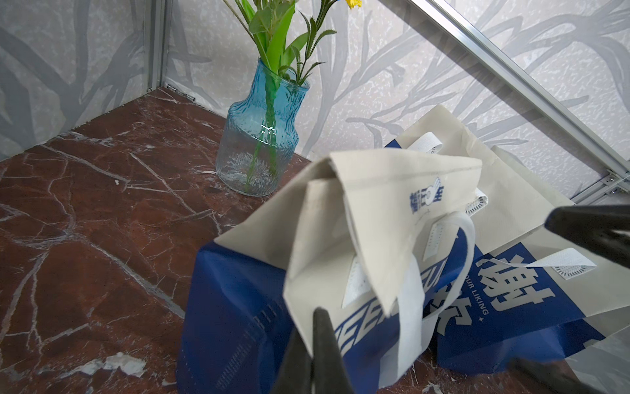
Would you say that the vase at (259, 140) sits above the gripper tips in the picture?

yes

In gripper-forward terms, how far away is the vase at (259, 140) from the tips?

277 mm

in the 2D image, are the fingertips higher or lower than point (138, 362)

higher

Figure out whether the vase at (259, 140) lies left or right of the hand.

left

